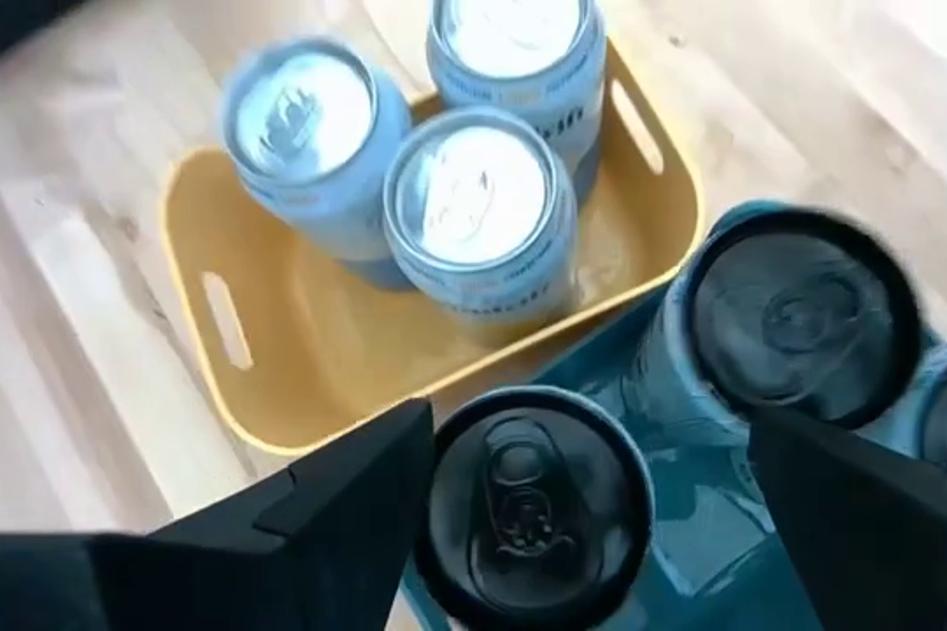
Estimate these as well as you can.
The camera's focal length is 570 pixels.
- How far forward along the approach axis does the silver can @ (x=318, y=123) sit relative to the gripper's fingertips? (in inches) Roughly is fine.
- 4 inches
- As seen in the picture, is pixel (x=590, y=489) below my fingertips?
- Yes
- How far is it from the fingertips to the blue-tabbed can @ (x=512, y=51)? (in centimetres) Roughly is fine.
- 14 centimetres
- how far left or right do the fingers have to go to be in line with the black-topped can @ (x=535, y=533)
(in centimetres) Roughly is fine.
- Left by 1 centimetre
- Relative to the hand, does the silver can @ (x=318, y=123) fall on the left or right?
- Left
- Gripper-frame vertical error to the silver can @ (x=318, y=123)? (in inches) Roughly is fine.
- Up by 2 inches
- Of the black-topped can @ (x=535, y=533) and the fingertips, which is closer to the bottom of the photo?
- The black-topped can @ (x=535, y=533)
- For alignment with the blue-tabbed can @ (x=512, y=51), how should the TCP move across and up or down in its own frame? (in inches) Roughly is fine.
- Left by 1 inch, then up by 3 inches
